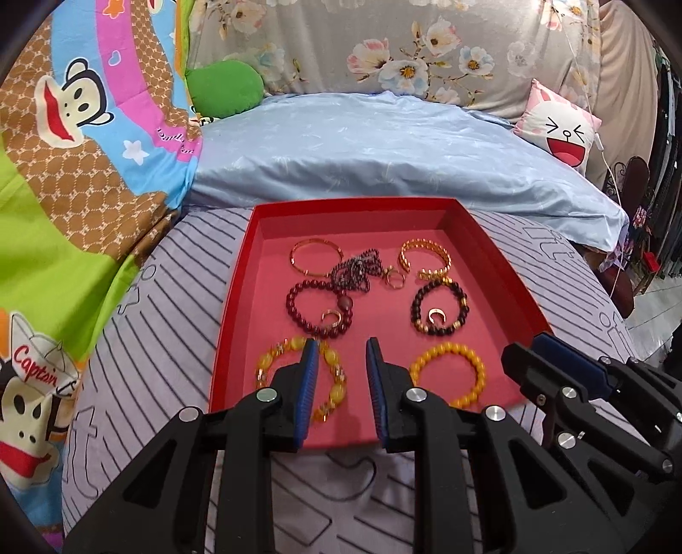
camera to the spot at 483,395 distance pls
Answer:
167 millimetres
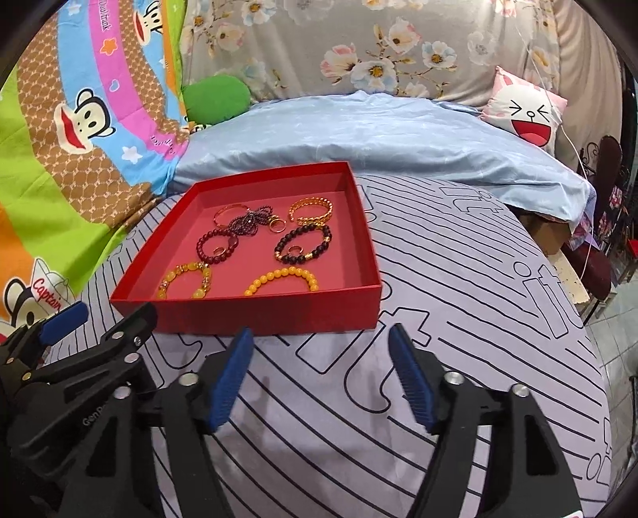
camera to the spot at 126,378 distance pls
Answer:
67 millimetres
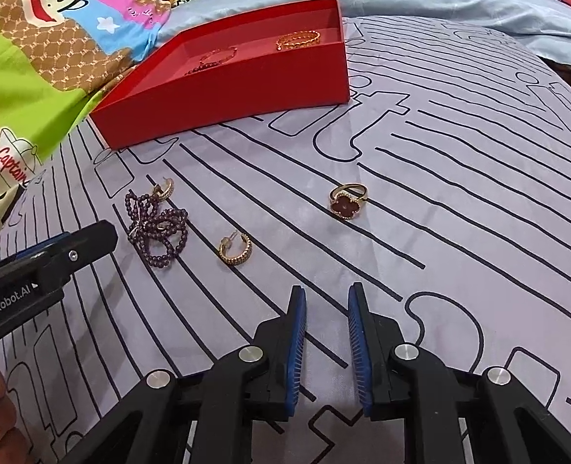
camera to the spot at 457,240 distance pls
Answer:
128 millimetres
